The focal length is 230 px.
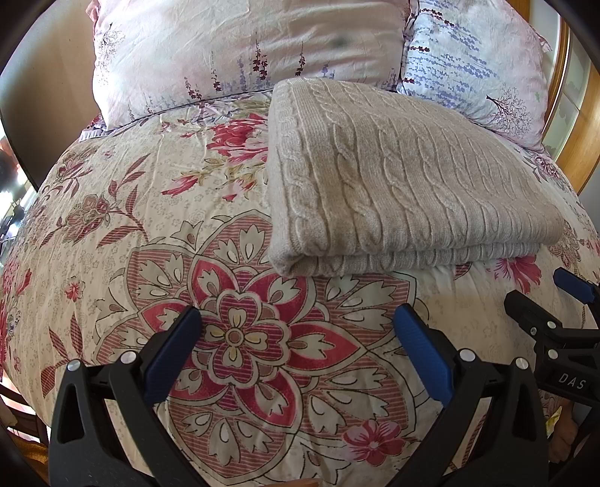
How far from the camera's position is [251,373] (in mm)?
95

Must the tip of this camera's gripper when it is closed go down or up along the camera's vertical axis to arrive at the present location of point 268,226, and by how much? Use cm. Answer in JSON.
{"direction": "up", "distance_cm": 4.6}

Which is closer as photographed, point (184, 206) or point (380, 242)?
point (380, 242)

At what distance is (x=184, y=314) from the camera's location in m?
0.096

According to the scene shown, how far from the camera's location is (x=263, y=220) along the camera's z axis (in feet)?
0.470

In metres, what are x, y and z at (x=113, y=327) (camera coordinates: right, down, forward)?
(-0.116, 0.052, 0.104)

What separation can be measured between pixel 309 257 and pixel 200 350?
0.239ft

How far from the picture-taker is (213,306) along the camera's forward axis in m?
0.115

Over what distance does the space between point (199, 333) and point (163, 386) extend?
0.133 feet

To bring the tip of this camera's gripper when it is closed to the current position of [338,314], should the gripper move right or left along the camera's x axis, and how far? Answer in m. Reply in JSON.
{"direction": "right", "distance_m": 0.020}

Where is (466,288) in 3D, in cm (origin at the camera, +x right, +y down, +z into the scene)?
(10.1, 2.6, 11.0)

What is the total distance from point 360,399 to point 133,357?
94 millimetres

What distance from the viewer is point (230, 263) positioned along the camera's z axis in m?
0.128

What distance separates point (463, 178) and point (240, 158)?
174mm

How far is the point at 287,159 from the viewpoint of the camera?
4.28 inches

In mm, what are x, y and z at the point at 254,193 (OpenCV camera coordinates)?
(-31, -36, 158)

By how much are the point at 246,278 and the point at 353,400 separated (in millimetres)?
83

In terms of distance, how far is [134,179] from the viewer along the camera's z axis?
0.599ft

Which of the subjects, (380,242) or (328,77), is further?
(328,77)

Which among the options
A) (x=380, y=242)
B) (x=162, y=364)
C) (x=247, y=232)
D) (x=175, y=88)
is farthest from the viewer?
(x=175, y=88)

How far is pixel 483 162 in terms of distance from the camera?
0.121 metres

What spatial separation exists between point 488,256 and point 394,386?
0.106 meters

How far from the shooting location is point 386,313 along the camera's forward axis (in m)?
0.106

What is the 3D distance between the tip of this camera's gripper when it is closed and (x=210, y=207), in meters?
0.090

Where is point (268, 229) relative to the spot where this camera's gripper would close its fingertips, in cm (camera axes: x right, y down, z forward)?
(-1.8, -4.4, 0.9)

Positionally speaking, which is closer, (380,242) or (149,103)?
(380,242)

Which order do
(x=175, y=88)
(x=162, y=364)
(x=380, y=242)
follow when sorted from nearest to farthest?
(x=162, y=364), (x=380, y=242), (x=175, y=88)
